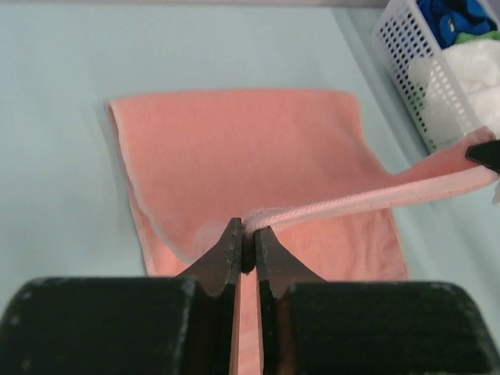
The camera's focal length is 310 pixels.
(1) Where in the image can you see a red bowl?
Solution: red bowl not found
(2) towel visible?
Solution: yep
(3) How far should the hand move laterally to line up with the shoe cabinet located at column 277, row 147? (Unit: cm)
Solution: not found
